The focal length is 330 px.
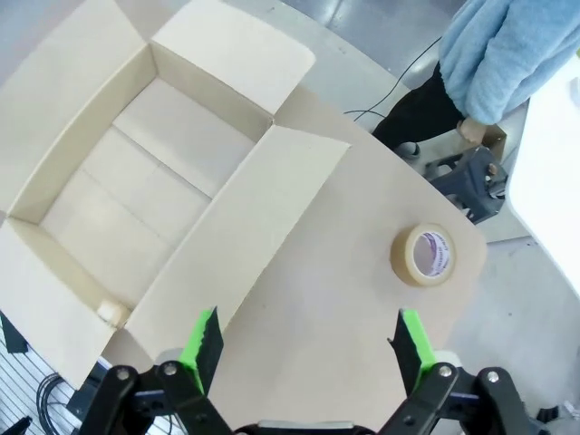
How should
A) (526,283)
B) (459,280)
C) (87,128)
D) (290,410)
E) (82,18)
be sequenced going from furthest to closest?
(526,283) → (459,280) → (290,410) → (87,128) → (82,18)

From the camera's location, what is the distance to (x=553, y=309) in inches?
67.60

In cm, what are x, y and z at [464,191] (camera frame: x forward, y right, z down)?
(122.4, 73.4, -14.2)

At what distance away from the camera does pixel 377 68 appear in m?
1.668

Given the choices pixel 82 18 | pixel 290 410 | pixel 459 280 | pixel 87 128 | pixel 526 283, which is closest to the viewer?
pixel 82 18

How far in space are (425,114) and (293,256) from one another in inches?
31.68

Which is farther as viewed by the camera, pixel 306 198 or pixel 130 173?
pixel 130 173

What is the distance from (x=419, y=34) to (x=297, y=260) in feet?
6.694

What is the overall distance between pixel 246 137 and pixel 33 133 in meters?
0.348

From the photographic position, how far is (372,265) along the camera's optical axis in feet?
1.777

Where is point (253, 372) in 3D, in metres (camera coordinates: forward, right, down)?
(0.476, -0.059, 0.233)

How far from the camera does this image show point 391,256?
544mm

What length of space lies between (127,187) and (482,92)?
31.72 inches

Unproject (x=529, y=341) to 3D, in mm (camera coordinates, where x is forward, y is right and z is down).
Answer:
(1630, 1591, 771)

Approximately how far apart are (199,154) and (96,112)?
0.189m

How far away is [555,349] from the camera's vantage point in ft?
5.526

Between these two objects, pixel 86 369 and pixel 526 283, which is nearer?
pixel 86 369

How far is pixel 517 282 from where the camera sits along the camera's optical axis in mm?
1666

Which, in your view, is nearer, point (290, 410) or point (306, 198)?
point (306, 198)

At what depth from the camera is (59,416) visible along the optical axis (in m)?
0.502

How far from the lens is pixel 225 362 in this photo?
0.471 m

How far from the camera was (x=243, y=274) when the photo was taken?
33.5 centimetres

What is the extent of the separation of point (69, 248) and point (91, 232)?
50 millimetres
